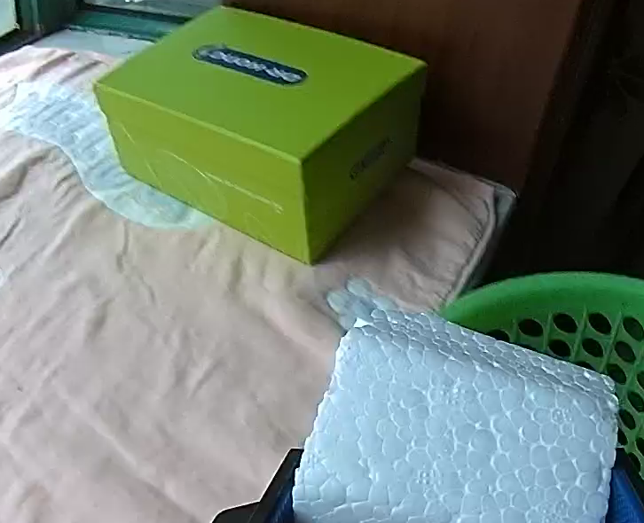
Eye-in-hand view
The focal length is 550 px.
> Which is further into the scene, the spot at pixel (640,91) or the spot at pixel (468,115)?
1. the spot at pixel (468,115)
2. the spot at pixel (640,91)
2. the spot at pixel (640,91)
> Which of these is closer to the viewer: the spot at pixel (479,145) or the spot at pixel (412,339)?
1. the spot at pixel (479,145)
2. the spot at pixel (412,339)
2. the spot at pixel (412,339)
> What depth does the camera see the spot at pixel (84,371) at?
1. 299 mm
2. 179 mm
1. 299 mm
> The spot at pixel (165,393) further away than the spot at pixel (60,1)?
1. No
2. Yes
1. No
